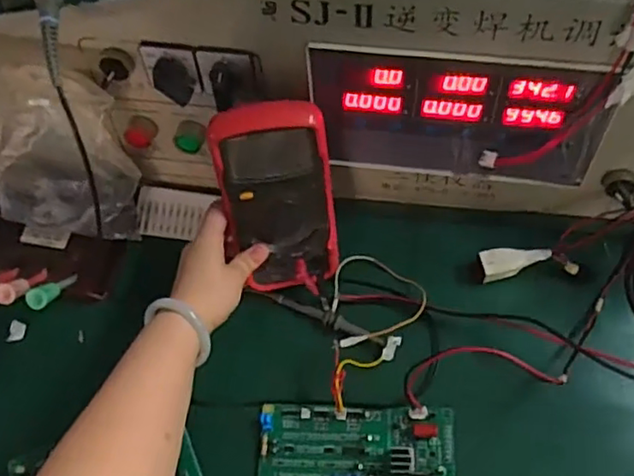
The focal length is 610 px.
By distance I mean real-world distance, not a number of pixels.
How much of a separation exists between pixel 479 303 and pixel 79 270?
40.3cm

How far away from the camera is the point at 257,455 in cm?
57.3

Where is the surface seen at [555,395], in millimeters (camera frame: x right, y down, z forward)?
(224, 148, 564)

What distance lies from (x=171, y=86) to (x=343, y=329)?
0.273 metres

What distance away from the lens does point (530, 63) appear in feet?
1.566

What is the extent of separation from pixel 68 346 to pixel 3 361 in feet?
0.231

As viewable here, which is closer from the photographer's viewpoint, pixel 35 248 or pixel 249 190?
pixel 249 190

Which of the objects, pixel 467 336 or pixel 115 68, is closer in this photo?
pixel 115 68

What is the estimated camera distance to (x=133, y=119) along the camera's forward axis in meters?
0.599

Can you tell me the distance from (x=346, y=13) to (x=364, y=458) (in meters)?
0.384

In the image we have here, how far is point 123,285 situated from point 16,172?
0.156 metres

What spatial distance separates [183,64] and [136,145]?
11.7cm

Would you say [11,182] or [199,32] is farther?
[11,182]

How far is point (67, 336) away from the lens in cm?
62.6

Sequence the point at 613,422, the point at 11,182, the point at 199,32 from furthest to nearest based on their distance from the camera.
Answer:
the point at 11,182
the point at 613,422
the point at 199,32

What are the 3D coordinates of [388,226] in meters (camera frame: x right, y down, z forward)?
(0.077, -0.012, 0.655)

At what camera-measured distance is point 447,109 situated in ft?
1.732

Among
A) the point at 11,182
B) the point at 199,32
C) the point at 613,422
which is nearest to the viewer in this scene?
the point at 199,32

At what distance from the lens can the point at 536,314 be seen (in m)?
0.589

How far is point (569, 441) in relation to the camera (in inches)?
21.76

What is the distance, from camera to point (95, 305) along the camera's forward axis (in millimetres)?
636

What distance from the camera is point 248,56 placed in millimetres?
517

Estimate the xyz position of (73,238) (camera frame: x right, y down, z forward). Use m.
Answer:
(-0.251, 0.000, 0.647)
